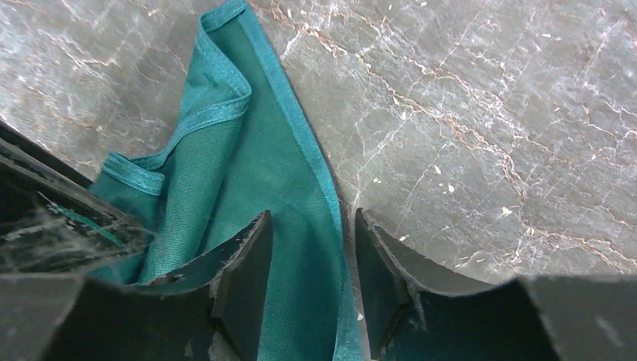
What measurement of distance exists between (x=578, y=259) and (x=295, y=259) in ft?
0.414

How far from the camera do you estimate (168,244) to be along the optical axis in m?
0.152

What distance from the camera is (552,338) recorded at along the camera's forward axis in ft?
0.099

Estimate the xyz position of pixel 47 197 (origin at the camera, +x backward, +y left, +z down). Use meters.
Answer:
(-0.106, 0.089, 0.005)

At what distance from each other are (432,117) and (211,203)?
0.114m

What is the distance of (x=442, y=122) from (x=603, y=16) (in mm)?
82

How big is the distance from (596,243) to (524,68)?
0.084 metres

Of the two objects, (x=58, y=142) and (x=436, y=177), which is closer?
(x=436, y=177)

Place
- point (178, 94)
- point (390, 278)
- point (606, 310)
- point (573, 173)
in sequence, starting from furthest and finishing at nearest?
1. point (178, 94)
2. point (573, 173)
3. point (390, 278)
4. point (606, 310)

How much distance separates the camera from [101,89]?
0.184 meters

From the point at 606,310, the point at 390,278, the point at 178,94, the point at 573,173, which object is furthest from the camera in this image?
the point at 178,94

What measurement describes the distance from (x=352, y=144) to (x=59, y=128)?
0.171 meters

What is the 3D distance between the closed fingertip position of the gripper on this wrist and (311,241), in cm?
1.2

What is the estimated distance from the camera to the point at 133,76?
181 millimetres

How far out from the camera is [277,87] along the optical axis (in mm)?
162

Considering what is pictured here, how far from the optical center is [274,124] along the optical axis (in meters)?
0.160

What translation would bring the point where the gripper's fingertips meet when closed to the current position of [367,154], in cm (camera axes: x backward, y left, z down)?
(-0.9, -2.6, -3.0)

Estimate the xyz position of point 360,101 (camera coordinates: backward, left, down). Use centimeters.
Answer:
(-16.0, -2.2, -3.9)

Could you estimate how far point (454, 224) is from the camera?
0.151m

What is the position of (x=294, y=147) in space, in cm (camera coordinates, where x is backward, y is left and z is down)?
(-15.8, 1.1, -1.6)

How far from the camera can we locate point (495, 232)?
0.148 metres

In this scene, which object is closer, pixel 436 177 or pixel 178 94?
pixel 436 177

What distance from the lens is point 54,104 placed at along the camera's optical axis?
0.620ft

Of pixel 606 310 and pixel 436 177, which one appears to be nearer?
pixel 606 310

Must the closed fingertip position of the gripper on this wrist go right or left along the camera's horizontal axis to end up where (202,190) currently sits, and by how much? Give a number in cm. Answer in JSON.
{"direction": "left", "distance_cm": 5.3}

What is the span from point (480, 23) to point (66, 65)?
0.743 feet

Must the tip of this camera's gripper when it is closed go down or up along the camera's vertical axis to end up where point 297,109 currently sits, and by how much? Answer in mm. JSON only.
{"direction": "up", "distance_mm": 52}
